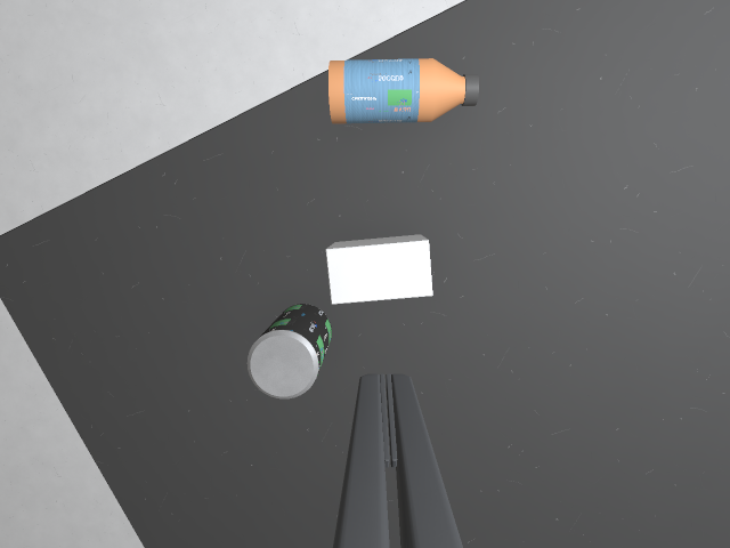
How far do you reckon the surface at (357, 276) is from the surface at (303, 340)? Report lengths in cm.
7.7 cm.
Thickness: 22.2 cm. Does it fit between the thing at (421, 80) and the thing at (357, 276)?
No.
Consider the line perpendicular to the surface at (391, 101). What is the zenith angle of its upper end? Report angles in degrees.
30 deg.
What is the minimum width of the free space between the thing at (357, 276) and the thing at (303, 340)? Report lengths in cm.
3.3 cm.
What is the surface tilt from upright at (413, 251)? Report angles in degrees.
90 deg.
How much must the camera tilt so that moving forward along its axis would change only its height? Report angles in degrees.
9 deg.
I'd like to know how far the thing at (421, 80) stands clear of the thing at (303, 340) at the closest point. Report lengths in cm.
19.9 cm.
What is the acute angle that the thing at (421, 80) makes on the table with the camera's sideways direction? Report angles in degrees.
1 deg.
